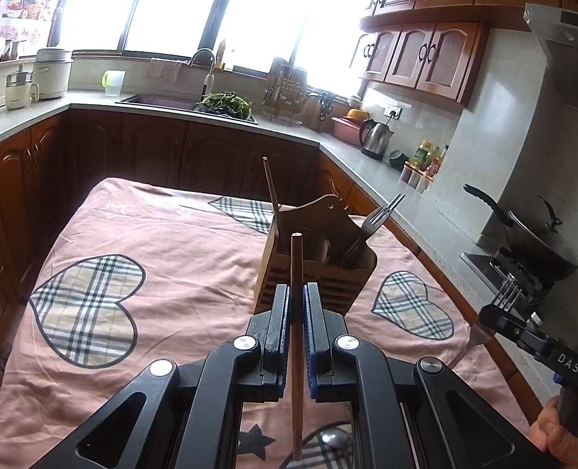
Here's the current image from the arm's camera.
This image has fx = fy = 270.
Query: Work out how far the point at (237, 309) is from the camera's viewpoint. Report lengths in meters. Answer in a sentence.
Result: The distance between the lens and the point at (237, 309) is 0.389 meters.
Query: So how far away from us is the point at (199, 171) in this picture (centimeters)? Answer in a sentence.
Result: The camera is separated from the point at (199, 171) by 137.3 centimeters.
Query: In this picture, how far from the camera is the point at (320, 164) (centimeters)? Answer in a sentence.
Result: The camera is separated from the point at (320, 164) by 138.6 centimeters.
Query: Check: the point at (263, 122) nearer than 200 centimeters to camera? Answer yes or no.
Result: yes
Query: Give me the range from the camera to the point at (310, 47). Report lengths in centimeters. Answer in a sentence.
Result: From the lens, the point at (310, 47) is about 174.2 centimeters away.
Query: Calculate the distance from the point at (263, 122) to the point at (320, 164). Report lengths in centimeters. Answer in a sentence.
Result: The estimated distance from the point at (320, 164) to the point at (263, 122) is 43.0 centimeters.
